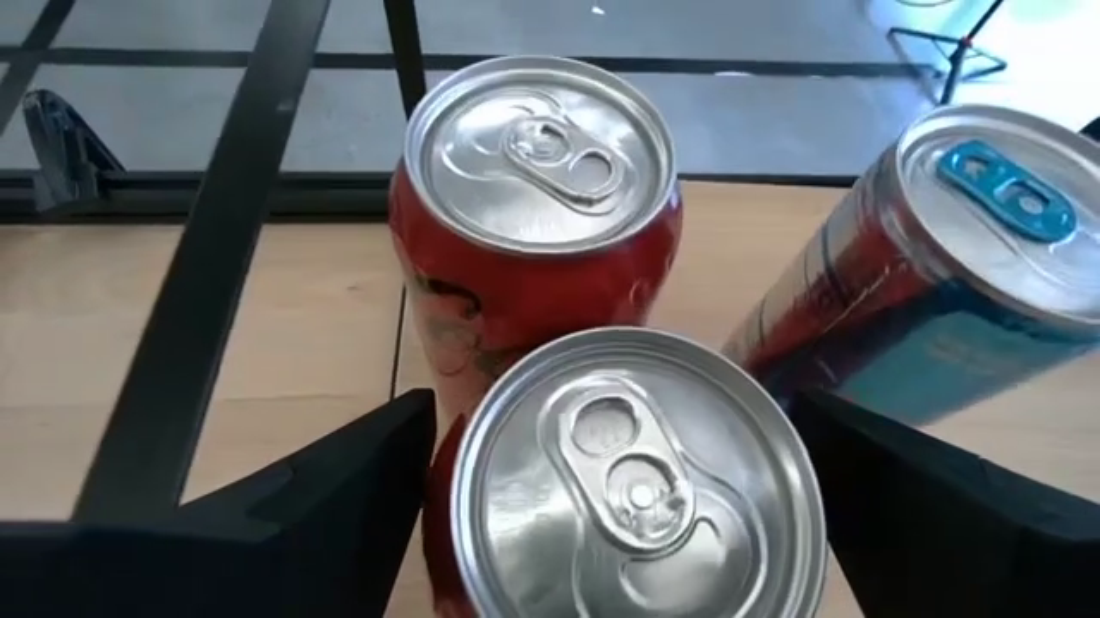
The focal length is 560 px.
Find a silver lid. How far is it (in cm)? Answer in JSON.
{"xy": [636, 500], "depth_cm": 7.2}
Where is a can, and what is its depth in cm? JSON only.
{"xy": [930, 306], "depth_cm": 10.5}
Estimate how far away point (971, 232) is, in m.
0.10
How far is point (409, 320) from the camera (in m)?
0.27
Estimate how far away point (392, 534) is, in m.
0.09
